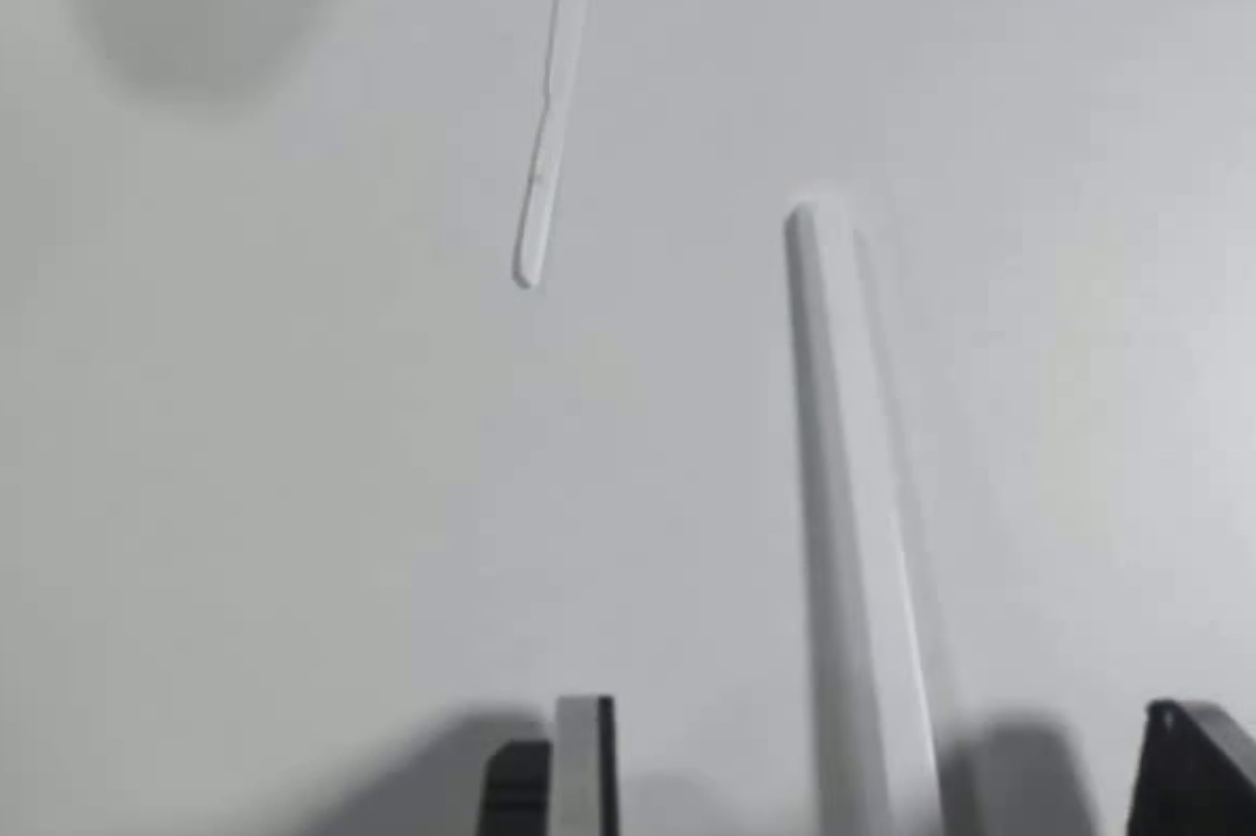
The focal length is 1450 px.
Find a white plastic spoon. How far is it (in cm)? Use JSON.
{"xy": [858, 495], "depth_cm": 17.3}
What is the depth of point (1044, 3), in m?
0.175
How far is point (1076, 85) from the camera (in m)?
0.175
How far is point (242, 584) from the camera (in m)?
0.168
